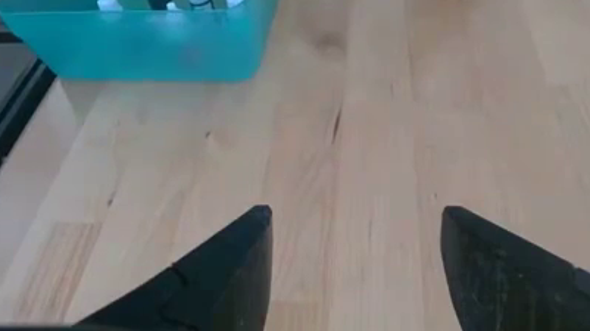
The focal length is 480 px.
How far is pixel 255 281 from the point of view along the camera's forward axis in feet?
0.28

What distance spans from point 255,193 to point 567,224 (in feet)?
0.59

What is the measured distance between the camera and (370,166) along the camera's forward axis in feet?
0.98

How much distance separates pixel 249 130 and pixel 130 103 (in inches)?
3.89

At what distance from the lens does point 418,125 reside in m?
0.31

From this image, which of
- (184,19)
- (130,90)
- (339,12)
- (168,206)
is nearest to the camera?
(168,206)

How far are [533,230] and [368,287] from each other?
3.82 inches

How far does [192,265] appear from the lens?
0.251ft

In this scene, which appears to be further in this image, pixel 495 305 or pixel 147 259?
pixel 147 259

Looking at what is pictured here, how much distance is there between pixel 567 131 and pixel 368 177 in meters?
0.13

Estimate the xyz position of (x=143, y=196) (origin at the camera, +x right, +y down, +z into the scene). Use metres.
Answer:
(-0.095, 0.019, 0.305)

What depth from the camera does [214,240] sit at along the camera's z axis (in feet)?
0.28

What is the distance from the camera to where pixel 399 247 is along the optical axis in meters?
0.26

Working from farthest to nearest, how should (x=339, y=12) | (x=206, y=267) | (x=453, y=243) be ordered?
(x=339, y=12)
(x=453, y=243)
(x=206, y=267)

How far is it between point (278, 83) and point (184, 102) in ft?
0.23

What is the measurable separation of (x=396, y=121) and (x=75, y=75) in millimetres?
251

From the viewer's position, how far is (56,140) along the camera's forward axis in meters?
0.34

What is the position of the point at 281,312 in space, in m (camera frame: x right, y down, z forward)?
(-0.006, 0.075, 0.248)

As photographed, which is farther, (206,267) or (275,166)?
(275,166)

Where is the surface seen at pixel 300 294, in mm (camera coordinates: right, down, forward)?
(3, 68, 252)

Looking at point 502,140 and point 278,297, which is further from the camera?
point 502,140

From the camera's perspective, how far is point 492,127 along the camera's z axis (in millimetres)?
305

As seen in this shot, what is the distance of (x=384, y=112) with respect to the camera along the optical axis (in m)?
0.33
